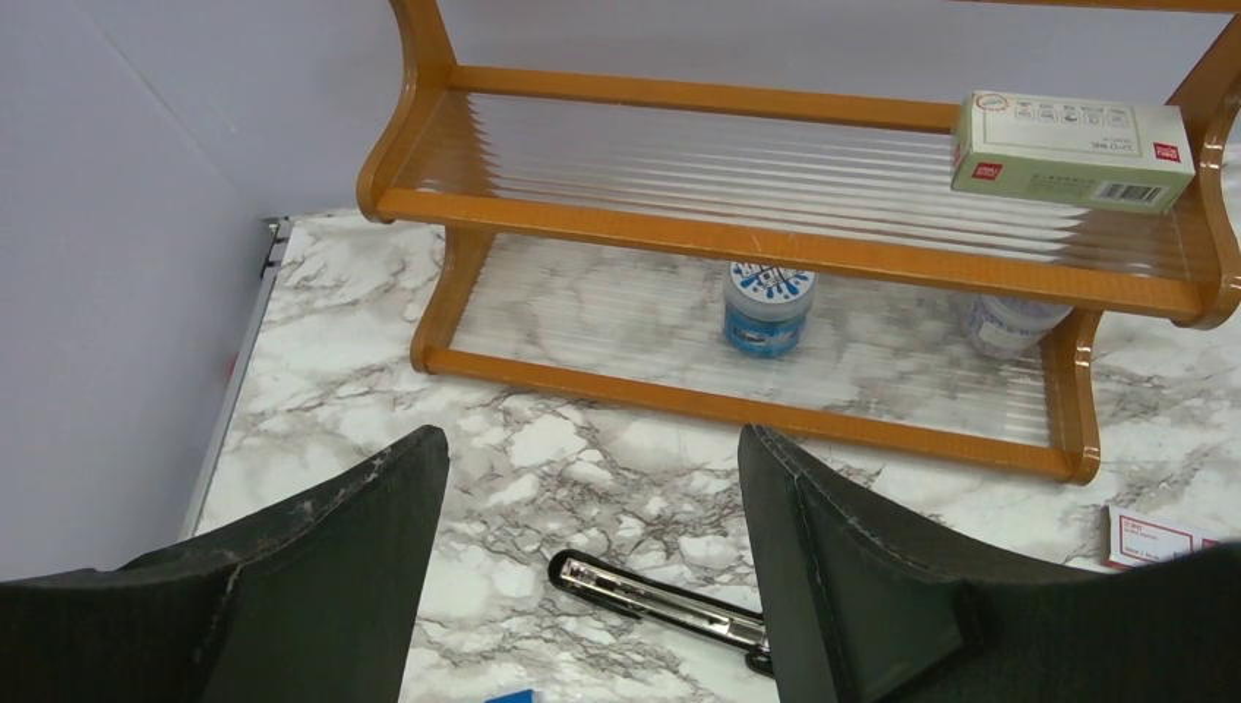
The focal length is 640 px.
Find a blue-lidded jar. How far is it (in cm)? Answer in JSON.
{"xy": [769, 293], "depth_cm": 43.7}
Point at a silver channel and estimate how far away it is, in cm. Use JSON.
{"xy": [644, 599], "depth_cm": 39.8}
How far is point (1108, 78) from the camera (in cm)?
52.0
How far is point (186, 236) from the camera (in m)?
0.545
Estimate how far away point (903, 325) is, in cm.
50.9
